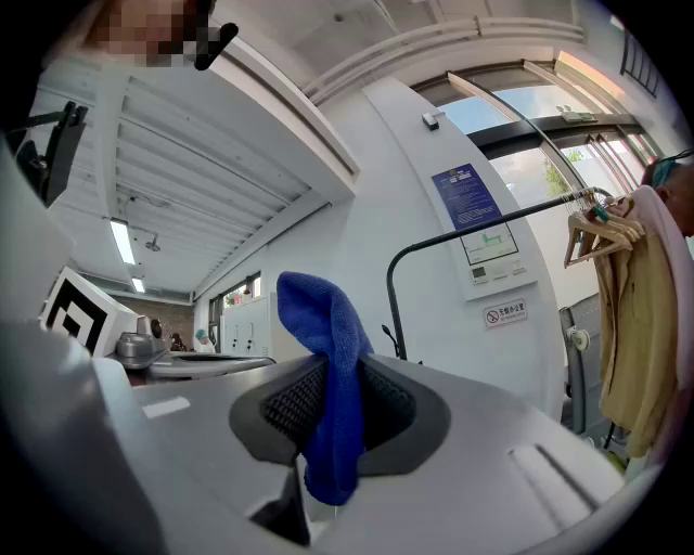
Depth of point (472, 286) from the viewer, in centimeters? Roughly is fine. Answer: 75 centimeters.
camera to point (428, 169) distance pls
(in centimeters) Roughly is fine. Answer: 100 centimeters.
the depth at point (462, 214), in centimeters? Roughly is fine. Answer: 83 centimeters.
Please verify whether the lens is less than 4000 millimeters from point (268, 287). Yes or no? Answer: Yes.
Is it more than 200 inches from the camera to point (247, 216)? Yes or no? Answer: No.
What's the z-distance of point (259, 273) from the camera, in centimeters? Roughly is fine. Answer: 259 centimeters.
